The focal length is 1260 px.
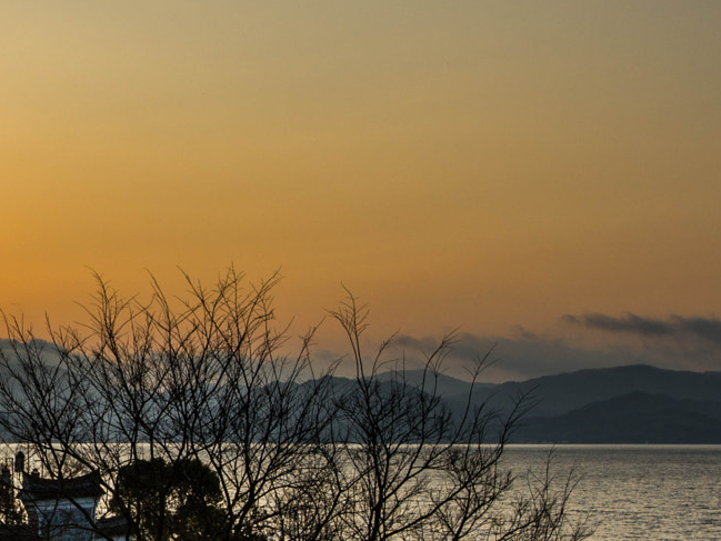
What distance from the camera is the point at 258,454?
19.9m

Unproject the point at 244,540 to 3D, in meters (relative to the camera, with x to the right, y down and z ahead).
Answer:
(-1.87, 4.37, 20.07)

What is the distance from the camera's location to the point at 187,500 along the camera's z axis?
69.0ft

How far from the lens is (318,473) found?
22.3m

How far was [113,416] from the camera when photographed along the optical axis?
65.5 feet

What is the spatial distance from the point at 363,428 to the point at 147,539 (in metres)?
4.23

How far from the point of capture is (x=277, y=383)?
20.7 meters

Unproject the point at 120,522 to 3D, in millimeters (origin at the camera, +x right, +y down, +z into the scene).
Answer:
(-7445, 7843, 38206)

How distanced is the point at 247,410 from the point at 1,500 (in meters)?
7.34

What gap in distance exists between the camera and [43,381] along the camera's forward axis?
64.5 feet

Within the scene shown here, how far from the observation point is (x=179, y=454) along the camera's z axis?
18726 millimetres

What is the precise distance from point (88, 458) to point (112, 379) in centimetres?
159

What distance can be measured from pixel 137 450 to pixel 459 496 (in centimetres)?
566

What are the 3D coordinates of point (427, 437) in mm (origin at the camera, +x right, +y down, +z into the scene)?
(1078, 2820, 21267)

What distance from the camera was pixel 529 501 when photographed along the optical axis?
2469cm

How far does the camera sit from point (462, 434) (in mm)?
23417
